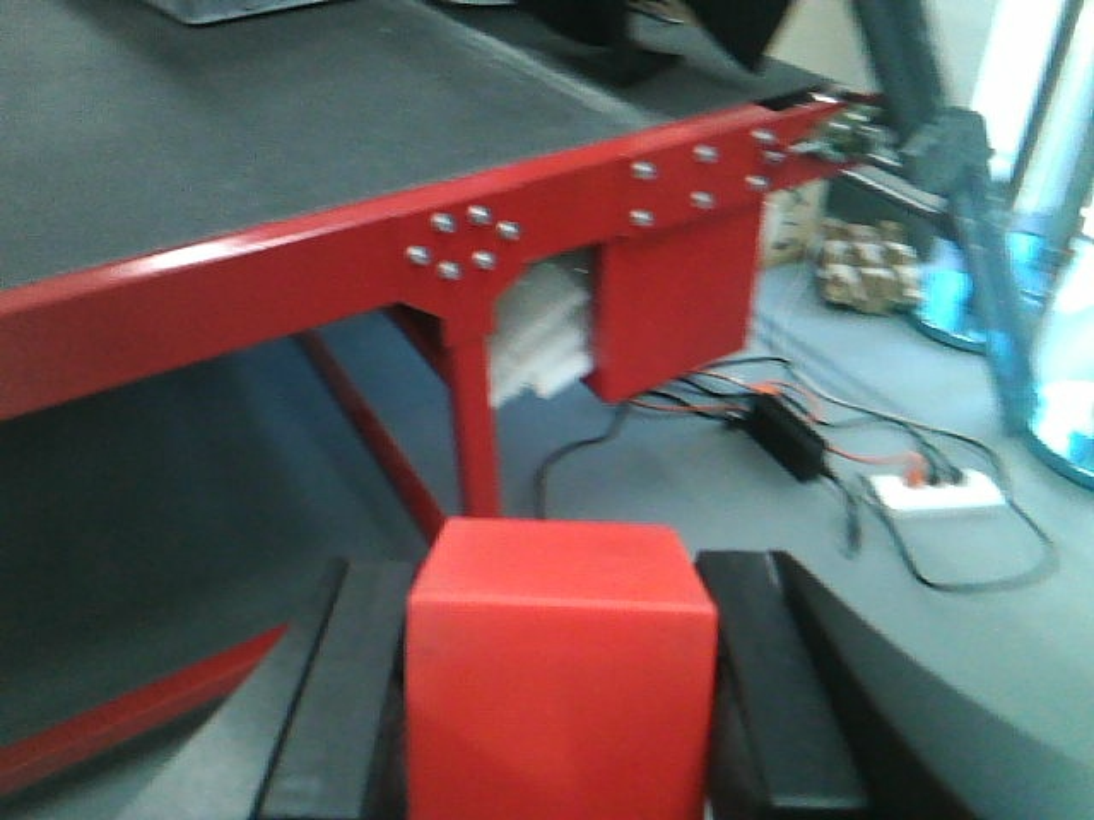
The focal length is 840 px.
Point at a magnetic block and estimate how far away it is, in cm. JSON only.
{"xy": [556, 684], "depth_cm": 9.7}
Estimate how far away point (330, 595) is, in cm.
10.4
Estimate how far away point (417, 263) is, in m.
0.823
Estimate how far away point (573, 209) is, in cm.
90.3
